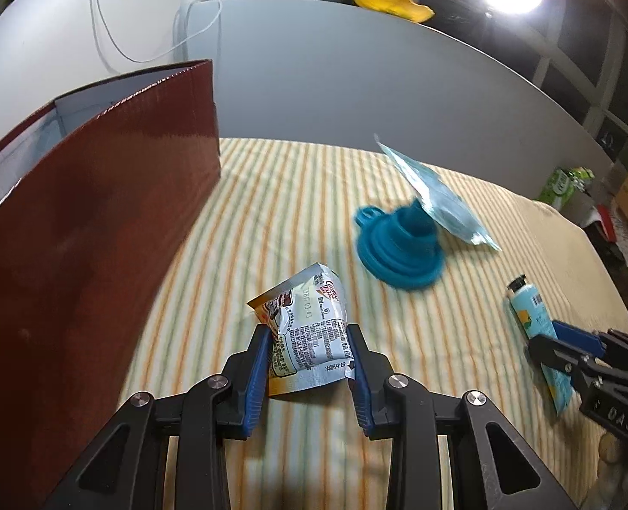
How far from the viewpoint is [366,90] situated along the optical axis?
0.499 meters

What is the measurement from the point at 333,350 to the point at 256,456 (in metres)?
0.061

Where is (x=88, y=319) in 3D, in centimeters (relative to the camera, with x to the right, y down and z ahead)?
(-8.9, 2.4, 7.3)

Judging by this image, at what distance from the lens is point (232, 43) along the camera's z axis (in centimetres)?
40.8

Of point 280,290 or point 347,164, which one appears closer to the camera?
point 280,290

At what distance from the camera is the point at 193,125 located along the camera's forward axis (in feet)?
0.445

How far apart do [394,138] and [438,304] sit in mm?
555

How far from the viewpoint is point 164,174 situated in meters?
0.119

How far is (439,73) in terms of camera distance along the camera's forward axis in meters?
0.445

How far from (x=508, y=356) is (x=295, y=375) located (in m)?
0.141

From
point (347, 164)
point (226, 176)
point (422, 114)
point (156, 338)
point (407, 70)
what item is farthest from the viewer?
point (422, 114)

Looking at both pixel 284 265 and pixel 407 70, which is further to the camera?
pixel 407 70

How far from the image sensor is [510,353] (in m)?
0.131

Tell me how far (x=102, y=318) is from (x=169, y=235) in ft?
0.223

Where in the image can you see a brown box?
[77, 236]

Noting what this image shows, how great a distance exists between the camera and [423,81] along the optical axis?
1.525 feet

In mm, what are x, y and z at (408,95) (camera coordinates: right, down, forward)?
(218, -367, 498)

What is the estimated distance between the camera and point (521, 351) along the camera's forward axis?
0.433 feet
